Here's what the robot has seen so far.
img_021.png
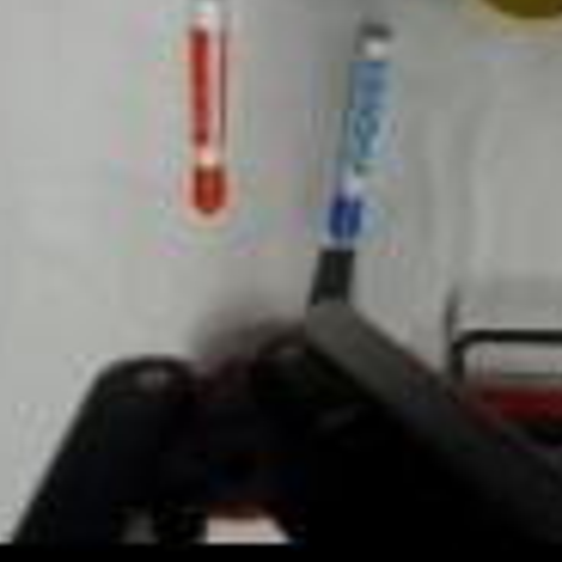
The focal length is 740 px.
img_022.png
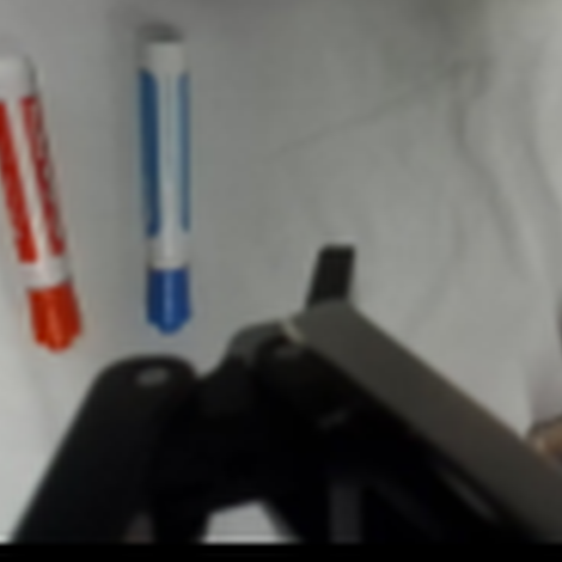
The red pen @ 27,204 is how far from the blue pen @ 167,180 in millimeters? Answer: 57
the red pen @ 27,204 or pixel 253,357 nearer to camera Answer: pixel 253,357
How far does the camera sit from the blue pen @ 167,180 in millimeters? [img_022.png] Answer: 330
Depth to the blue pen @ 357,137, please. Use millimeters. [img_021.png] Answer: 422
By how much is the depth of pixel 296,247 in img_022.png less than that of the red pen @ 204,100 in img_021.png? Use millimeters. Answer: 76
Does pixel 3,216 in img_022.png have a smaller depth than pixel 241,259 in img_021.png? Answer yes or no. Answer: yes
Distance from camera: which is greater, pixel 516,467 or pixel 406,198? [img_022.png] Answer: pixel 406,198
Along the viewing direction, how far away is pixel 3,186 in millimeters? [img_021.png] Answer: 467
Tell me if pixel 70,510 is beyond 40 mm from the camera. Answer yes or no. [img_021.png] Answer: yes
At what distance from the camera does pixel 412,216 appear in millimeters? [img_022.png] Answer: 349
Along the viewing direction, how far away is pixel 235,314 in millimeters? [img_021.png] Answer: 494
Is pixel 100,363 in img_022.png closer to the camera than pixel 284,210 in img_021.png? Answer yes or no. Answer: yes
